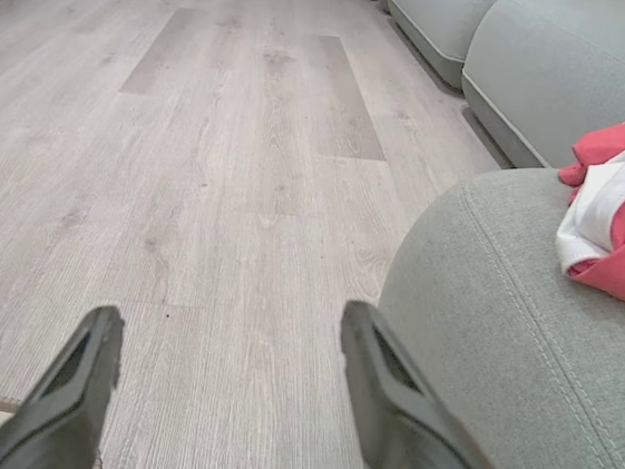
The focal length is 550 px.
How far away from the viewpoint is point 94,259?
90.6cm

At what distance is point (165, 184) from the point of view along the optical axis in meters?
1.162

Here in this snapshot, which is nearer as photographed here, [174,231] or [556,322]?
[556,322]

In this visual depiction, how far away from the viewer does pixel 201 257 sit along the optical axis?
0.960m

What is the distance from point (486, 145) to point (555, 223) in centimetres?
118.8

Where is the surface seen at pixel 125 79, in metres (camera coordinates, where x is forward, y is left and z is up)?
(1.681, 0.585, 0.485)

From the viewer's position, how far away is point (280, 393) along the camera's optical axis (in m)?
0.736

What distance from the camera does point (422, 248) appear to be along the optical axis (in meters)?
0.530

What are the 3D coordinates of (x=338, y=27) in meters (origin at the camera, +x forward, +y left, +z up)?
(2.632, -0.114, 0.960)

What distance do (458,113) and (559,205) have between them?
4.478 feet

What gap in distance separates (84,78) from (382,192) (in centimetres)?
102.3

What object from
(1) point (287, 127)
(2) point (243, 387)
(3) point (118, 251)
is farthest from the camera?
(1) point (287, 127)

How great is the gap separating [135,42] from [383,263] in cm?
151.4

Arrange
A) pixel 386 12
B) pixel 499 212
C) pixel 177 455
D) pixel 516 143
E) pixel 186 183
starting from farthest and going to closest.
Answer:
1. pixel 386 12
2. pixel 516 143
3. pixel 186 183
4. pixel 177 455
5. pixel 499 212

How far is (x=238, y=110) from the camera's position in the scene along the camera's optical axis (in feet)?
5.181

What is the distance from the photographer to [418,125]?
1.648 meters

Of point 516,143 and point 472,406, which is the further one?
point 516,143

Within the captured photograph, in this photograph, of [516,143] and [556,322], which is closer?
[556,322]

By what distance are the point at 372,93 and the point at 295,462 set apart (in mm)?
1424

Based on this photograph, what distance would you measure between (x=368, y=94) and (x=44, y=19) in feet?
4.638

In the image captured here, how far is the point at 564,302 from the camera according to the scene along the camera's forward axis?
38.1cm

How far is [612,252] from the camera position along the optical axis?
1.233ft

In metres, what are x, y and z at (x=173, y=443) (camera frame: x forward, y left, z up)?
(0.644, 0.164, -0.249)
